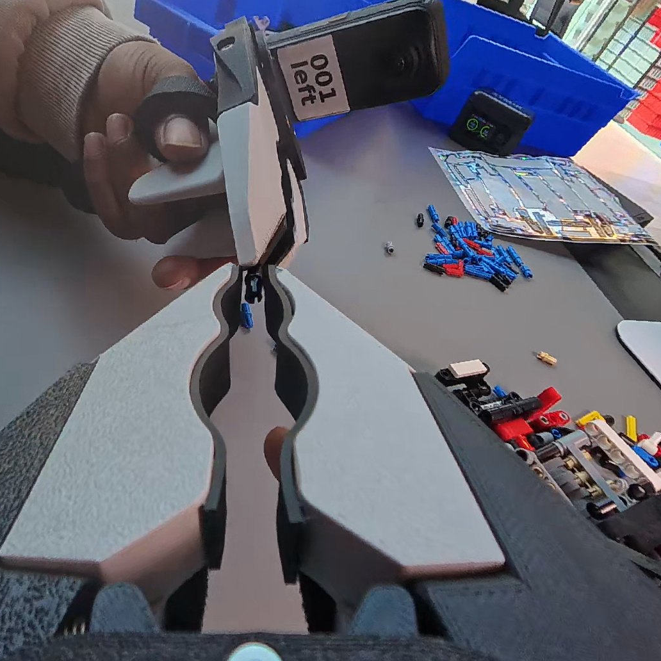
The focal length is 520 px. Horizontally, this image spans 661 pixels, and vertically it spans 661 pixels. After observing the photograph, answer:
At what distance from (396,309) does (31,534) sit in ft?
1.014

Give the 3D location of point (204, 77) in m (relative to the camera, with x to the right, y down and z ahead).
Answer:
(-0.120, -0.237, 0.463)

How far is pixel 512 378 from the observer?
1.175 ft

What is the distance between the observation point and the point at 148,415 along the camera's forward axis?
0.082m

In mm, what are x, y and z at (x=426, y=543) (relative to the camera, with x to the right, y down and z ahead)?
(12, 27, 69)

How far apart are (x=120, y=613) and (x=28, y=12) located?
1.010ft

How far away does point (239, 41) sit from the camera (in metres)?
0.191

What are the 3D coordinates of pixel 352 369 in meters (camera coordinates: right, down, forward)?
(0.003, 0.007, 0.097)

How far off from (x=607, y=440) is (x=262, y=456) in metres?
0.171

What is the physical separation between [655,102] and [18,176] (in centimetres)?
566.0

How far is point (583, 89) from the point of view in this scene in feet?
2.264

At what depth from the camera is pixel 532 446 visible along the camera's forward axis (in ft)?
0.922

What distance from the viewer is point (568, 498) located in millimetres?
257

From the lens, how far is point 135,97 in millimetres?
235

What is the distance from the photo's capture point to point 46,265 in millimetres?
254

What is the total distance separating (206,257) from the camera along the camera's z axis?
7.74 inches
